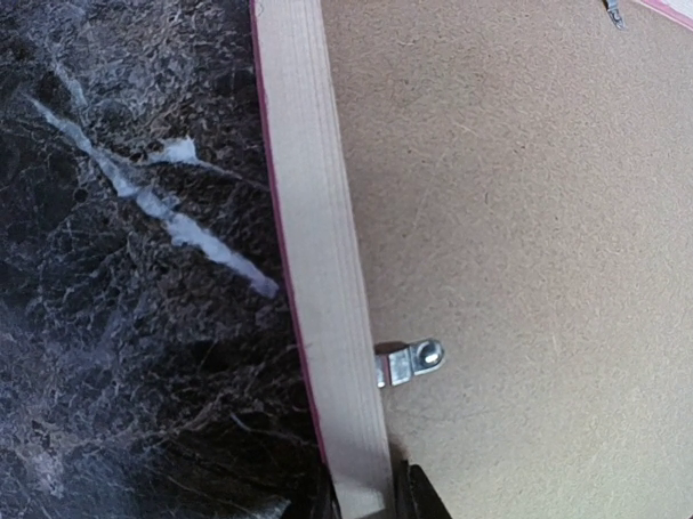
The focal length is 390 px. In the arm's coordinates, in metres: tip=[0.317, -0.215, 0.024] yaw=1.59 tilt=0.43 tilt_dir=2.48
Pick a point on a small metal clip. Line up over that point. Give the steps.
Small metal clip: at (419, 358)
Where the gripper would land: (364, 482)
Offset right in the picture ≈ 0.017 m
Offset up in the picture ≈ 0.032 m
Picture right, in the arm's axes = (cos(yaw), sin(yaw)) = (cos(1.59), sin(1.59)) = (-0.019, 1.000)
Picture up, in the arm's axes = (-sin(yaw), cos(yaw)) = (-1.000, -0.019)
Move = offset right × picture right + offset up × picture up = 0.017 × (-0.019, 1.000) + 0.032 × (-1.000, -0.019) = (-0.032, 0.016) m
Goal = tip + move = (0.317, -0.215) + (-0.032, 0.016) = (0.285, -0.199) m
Length of the move = √((-0.032)² + 0.016²) = 0.036 m
Already lined up (within 0.02 m)? 0.036 ≥ 0.02, so no
